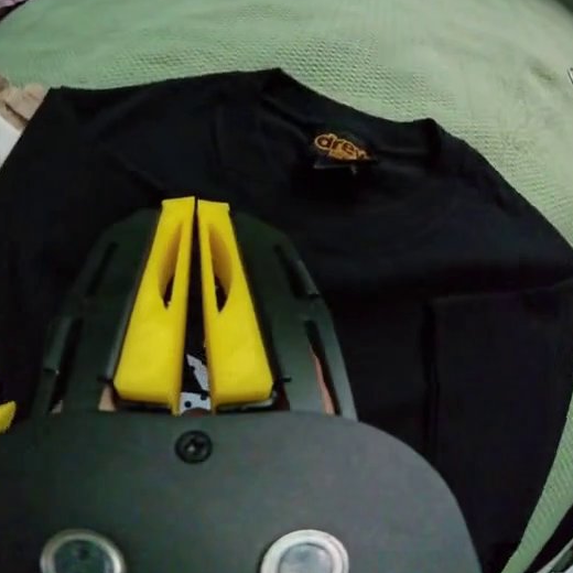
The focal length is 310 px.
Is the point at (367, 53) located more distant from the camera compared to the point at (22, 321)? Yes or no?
yes
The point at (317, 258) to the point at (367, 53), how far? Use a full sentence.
The distance from the point at (317, 258) to the point at (367, 53) is 24.4 cm.
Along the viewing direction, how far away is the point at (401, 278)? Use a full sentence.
Relative to the camera, the point at (401, 278) sits at a depth of 21.3 cm.
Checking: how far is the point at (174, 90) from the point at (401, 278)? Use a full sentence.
The vector from the point at (174, 90) to the point at (401, 278) has a length of 23.7 cm.
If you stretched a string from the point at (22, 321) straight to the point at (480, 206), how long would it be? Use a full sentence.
The segment joining the point at (22, 321) and the point at (480, 206) has a length of 37.0 cm.
